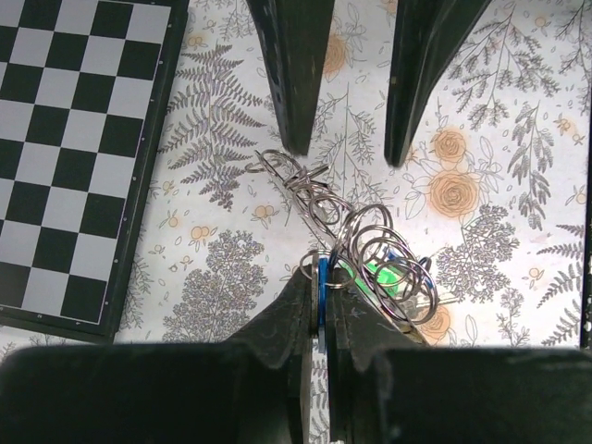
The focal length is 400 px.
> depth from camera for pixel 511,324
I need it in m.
0.302
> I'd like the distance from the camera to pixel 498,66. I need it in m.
0.332
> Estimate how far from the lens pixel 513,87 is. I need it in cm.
32.7
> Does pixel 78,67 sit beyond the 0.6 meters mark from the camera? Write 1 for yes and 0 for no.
0
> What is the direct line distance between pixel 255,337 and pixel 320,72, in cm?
10.0
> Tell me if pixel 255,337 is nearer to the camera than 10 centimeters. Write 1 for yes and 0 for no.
1
